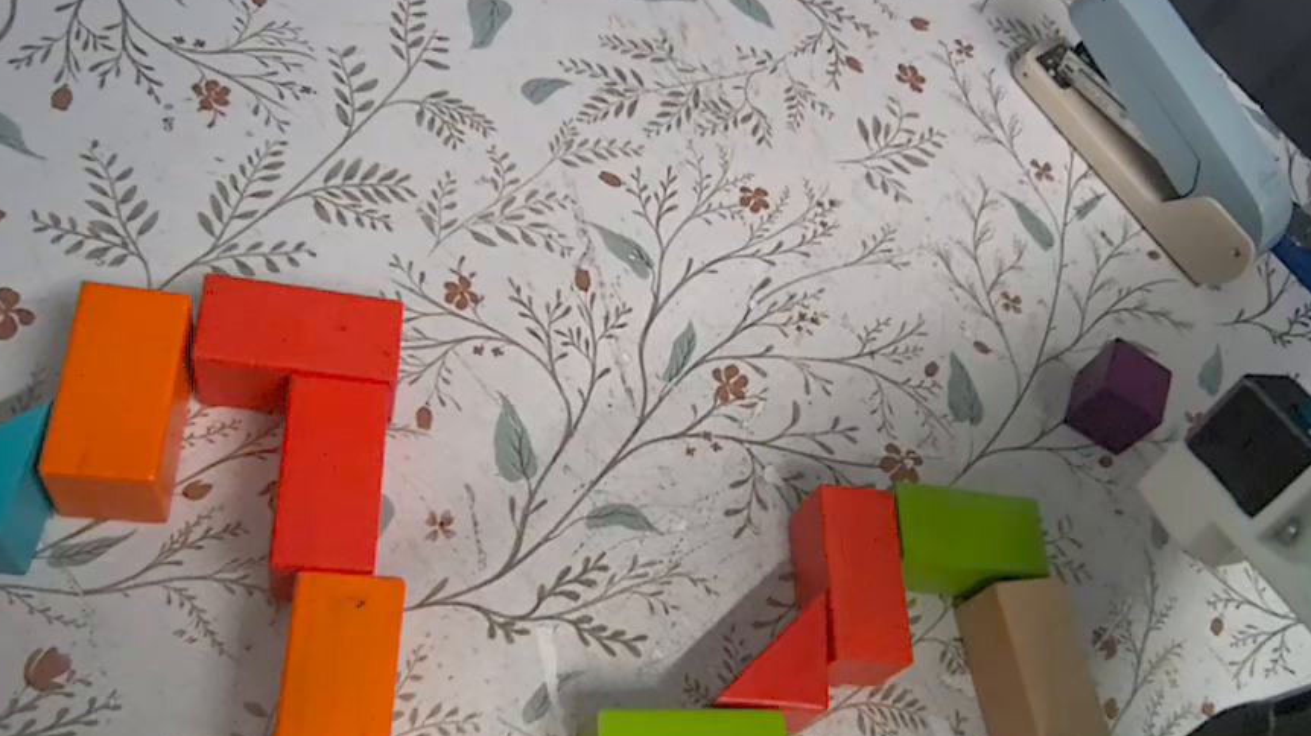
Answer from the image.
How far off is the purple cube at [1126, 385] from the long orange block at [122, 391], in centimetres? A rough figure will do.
Approximately 37 cm.
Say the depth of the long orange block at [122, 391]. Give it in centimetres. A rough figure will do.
Approximately 29 cm.
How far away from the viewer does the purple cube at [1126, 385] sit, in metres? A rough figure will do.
Approximately 0.43 m.
